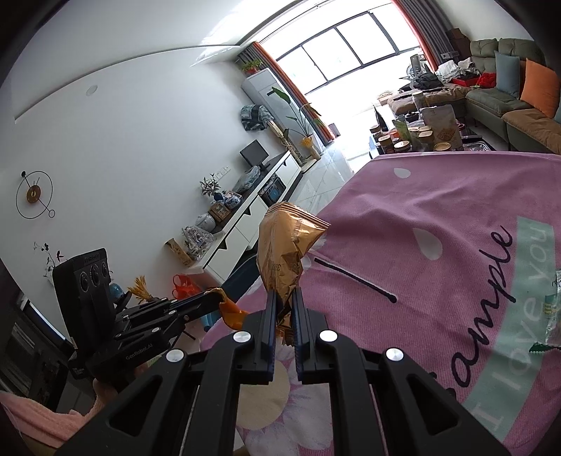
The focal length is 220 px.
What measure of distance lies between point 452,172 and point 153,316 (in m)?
0.402

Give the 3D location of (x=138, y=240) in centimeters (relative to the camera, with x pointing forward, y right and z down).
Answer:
(152.9, -121.9, -1.8)

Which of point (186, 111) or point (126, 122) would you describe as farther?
point (186, 111)

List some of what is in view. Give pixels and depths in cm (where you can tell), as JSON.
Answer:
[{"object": "orange wrapper", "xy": [232, 312], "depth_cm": 20.7}, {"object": "big gold snack bag", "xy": [284, 245], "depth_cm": 13.0}, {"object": "clear wrapper", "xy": [552, 309]}]

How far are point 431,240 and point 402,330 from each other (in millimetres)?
89

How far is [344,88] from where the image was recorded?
3.628 metres

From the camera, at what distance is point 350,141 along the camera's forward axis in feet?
9.802

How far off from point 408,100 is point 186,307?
7.952 feet

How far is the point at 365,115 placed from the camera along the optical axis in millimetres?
3434

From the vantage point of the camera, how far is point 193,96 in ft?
6.944

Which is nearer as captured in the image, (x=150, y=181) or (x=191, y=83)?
(x=150, y=181)

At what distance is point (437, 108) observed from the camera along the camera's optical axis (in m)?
0.630

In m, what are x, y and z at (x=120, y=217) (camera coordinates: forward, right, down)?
(1.435, -1.364, -0.213)

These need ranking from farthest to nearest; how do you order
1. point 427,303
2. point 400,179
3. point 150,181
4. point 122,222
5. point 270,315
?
point 150,181, point 122,222, point 400,179, point 427,303, point 270,315

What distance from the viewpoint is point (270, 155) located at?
2.989m

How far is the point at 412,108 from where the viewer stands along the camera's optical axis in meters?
1.431

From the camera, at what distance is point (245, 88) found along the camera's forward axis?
2798 mm

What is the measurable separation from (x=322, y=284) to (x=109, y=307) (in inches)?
9.31
